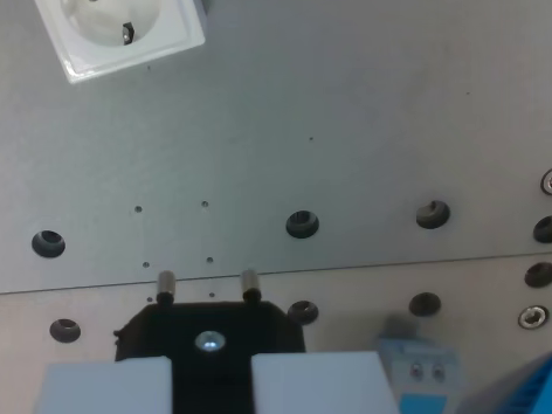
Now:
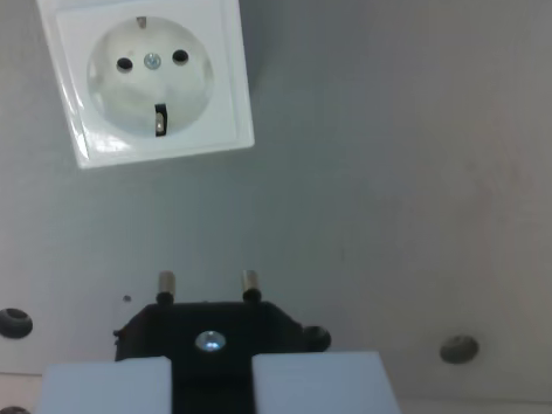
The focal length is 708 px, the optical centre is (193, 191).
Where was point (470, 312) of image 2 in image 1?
[435, 179]
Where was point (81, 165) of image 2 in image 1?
[71, 80]
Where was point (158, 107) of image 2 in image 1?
[125, 25]
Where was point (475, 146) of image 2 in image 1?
[406, 27]
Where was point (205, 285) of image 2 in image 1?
[201, 188]
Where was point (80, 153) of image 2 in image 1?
[67, 70]
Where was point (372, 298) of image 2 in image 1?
[346, 178]
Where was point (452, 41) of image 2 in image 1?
out of view
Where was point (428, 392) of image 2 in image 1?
[414, 259]
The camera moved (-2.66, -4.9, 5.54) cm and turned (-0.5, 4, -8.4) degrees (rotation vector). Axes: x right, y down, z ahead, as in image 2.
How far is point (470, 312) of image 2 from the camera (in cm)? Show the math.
In image 1: (435, 179)
Lens distortion: small
With the camera's turn undone = (435, 179) rotated by (0.5, -4, 8.4) degrees = (381, 204)
Disparity in y = 204 - 312 = -108 px
Pixels from centre = 204 - 191 = 13 px
Depth = (focal length * move down - pixels from centre * move ahead) / disparity = (708 * (-4.9) - 13 * 5.54) / (-108) = (-3469.2 - 72.02) / (-108) = -3541.22 / (-108) = 32.8 cm
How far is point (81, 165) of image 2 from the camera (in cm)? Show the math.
In image 1: (71, 80)
Lens distortion: small
With the camera's turn undone = (71, 80) rotated by (0.5, -4, 8.4) degrees = (38, 52)
Disparity in y = 52 - 165 = -113 px
Pixels from centre = 52 - 191 = -139 px
Depth = (focal length * move down - pixels from centre * move ahead) / disparity = (708 * (-4.9) - (-139) * 5.54) / (-113) = (-3469.2 - (-770.06)) / (-113) = -2699.14 / (-113) = 23.9 cm
